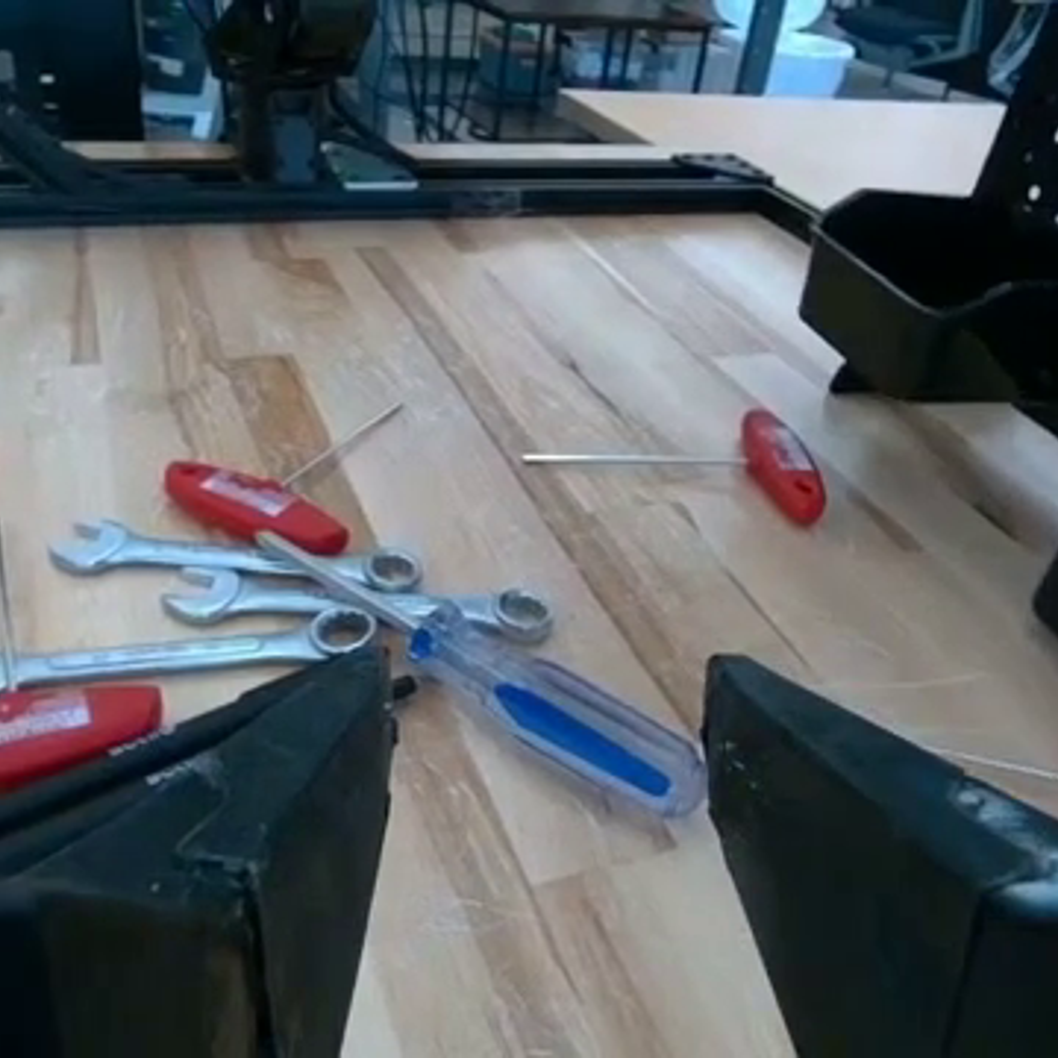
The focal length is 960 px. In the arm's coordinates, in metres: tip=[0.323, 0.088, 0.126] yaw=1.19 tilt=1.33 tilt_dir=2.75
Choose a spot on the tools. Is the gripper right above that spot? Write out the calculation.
Tools: at (242, 589)
Spot straight below the gripper: below the image
Gap right in the image ~ -0.078 m
Gap up in the image ~ 0.172 m
Image right, in the arm's axes = (cos(yaw), sin(yaw)) = (cos(1.19), sin(1.19)) = (0.372, 0.928)
Image up, in the arm's axes = (-sin(yaw), cos(yaw)) = (-0.928, 0.372)
Move = gap right * image right + gap up * image up = -0.078 * (0.372, 0.928) + 0.172 * (-0.928, 0.372) = (-0.189, -0.008) m
New position = tip + move = (0.323, 0.088) + (-0.189, -0.008) = (0.134, 0.080) m
Distance to move = sqrt((-0.189)**2 + (-0.008)**2) = 0.189 m
Lined up (within 0.02 m)? 0.189 >= 0.02, so no
